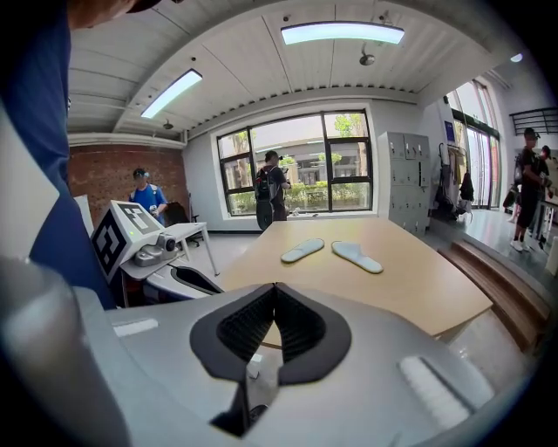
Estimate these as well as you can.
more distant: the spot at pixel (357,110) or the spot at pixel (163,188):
spot at pixel (163,188)
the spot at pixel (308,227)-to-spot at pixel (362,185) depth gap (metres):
1.47
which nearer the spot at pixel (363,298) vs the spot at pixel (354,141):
spot at pixel (363,298)
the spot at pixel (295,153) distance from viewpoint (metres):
2.60
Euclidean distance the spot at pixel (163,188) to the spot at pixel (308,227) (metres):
3.36
